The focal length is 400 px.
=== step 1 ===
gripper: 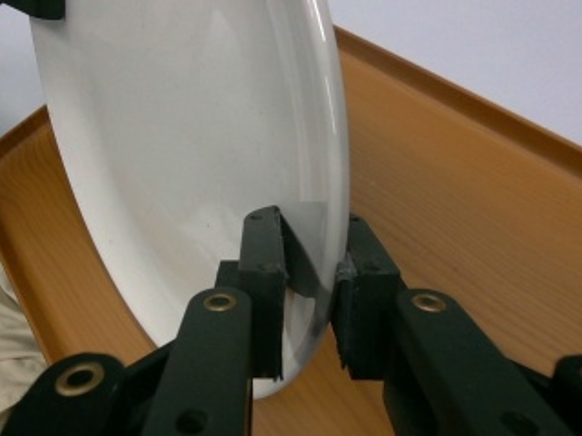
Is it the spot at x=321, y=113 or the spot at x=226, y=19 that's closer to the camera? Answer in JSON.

{"result": "spot at x=321, y=113"}

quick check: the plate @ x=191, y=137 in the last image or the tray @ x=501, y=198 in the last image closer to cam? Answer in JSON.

{"result": "plate"}

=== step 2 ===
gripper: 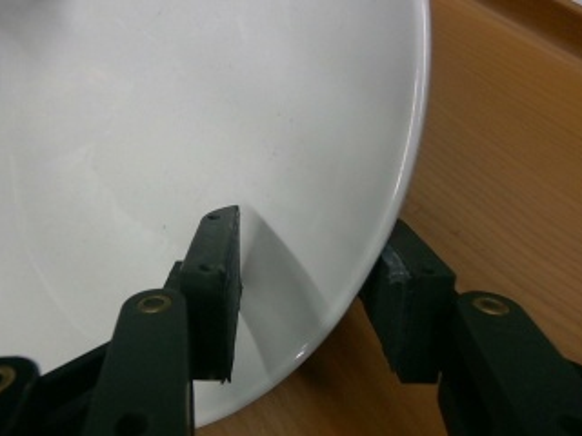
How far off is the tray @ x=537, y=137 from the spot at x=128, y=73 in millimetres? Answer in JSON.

{"result_mm": 138}

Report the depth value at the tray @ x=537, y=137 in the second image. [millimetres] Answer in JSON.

{"result_mm": 139}

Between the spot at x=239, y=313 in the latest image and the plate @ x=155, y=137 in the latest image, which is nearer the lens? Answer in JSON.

{"result": "spot at x=239, y=313 in the latest image"}

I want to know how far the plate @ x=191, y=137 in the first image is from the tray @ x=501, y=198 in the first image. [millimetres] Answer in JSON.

{"result_mm": 155}

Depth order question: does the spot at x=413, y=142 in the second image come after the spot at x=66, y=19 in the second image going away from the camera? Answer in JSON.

{"result": false}

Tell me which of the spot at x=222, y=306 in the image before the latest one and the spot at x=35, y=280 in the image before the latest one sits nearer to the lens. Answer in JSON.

{"result": "spot at x=222, y=306 in the image before the latest one"}

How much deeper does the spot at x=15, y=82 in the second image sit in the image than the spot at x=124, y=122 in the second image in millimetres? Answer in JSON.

{"result_mm": 28}

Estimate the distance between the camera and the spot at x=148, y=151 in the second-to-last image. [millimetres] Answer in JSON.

{"result_mm": 169}

